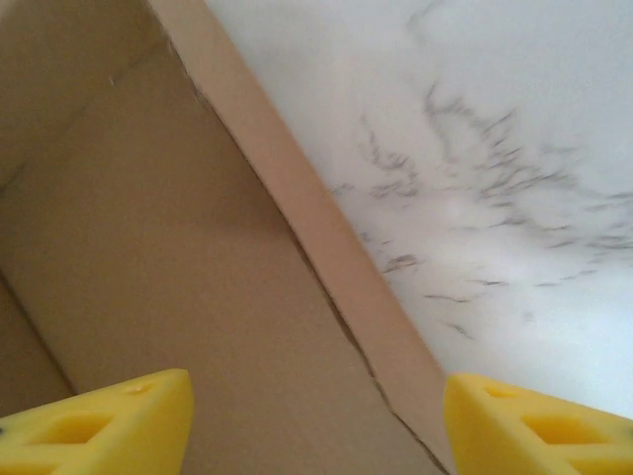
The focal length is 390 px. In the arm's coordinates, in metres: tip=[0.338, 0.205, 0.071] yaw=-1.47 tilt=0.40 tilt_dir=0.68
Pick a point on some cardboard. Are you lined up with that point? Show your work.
Cardboard: pixel (174, 235)
Where the gripper would land: (354, 317)
Gap right in the image ≈ -0.077 m
Gap up in the image ≈ 0.032 m
Image right, in the arm's axes = (cos(yaw), sin(yaw)) = (cos(-1.47), sin(-1.47)) = (0.101, -0.995)
Image up, in the arm's axes = (-sin(yaw), cos(yaw)) = (0.995, 0.101)
Move = gap right × image right + gap up × image up = -0.077 × (0.101, -0.995) + 0.032 × (0.995, 0.101) = (0.024, 0.080) m
Target = tip + move = (0.338, 0.205) + (0.024, 0.080) = (0.362, 0.285) m
Distance to move = √(0.024² + 0.080²) = 0.084 m
Lined up (within 0.02 m)? 0.084 ≥ 0.02, so no
